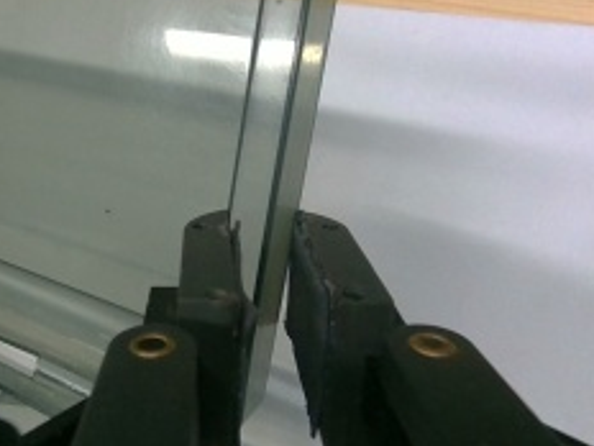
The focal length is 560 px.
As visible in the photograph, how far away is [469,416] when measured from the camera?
62 millimetres

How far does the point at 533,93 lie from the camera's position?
15.2 cm

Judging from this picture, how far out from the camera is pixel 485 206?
0.476 feet

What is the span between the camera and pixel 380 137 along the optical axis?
0.517 feet

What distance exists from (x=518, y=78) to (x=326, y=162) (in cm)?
5.4

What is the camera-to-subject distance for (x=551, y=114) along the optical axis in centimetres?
15.0

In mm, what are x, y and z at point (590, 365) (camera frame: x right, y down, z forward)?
(62, 30, 128)

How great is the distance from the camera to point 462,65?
160mm

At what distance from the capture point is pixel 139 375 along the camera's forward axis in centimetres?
6.3

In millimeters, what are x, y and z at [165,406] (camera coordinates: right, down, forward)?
(-14, 20, 59)

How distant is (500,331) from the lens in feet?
0.440

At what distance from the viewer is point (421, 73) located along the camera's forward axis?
0.531 ft

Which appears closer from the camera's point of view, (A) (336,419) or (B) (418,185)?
(A) (336,419)

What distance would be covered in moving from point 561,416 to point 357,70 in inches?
4.02

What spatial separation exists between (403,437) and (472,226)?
9.0 centimetres

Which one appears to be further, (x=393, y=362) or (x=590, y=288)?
(x=590, y=288)

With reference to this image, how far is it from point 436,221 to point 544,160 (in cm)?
2.9

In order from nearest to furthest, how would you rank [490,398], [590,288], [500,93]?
[490,398]
[590,288]
[500,93]

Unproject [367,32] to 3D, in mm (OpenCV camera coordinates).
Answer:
(20, -57, 171)

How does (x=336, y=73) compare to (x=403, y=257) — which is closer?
(x=403, y=257)

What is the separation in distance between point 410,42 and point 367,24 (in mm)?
15

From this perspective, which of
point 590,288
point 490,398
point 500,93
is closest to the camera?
point 490,398
